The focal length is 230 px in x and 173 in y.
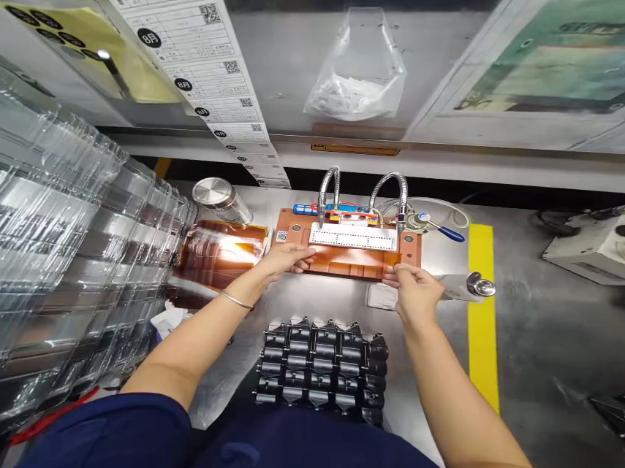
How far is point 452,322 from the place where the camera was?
537 millimetres

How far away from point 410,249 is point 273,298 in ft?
1.335

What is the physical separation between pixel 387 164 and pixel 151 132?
46.3 centimetres

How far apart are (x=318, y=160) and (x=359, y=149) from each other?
3.80 inches

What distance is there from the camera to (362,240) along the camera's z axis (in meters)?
0.467

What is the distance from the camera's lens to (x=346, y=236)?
467mm

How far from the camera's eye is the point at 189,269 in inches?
20.21

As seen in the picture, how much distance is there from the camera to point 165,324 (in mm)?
442

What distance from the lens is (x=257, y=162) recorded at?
1.568ft

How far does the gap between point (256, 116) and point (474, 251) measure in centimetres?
59.4

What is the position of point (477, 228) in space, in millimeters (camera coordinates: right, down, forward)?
(383, -18, 602)

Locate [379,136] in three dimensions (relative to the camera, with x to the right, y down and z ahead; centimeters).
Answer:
(9.5, -18.7, 34.8)

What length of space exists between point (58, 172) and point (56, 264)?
14.4cm

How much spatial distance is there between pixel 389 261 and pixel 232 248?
362 millimetres

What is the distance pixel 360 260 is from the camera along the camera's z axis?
1.367 ft

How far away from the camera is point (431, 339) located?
35.2cm

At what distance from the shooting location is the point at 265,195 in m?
0.615

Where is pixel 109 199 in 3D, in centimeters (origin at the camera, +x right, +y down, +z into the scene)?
(-29.7, -6.7, 29.9)
